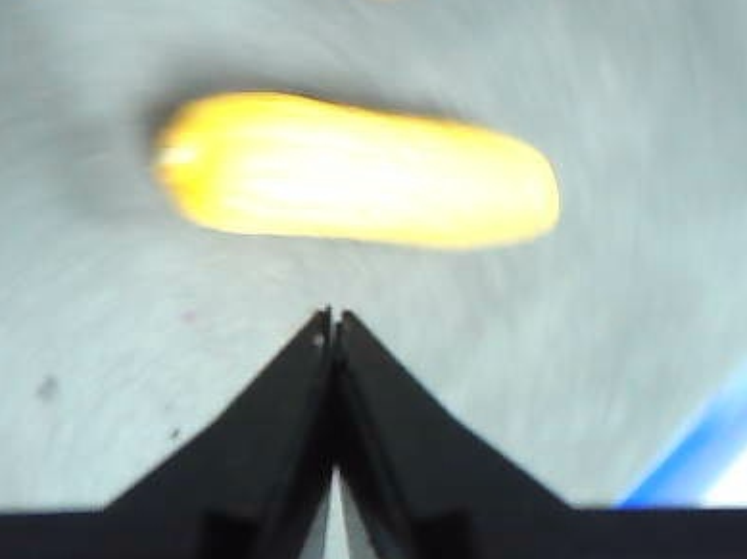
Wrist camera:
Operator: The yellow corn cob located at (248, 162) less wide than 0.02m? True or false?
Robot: false
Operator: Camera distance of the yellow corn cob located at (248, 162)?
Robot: The camera is 23.8cm from the yellow corn cob located at (248, 162).
